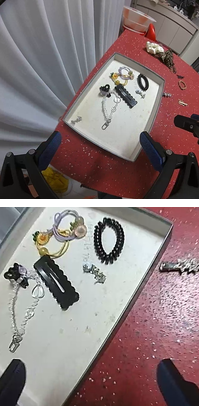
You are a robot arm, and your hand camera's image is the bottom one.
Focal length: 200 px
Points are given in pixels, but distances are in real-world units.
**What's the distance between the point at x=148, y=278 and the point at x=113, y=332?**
about 7.8 centimeters

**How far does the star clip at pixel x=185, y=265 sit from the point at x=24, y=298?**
about 22.1 centimeters

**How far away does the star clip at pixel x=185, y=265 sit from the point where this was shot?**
about 23.0 centimeters

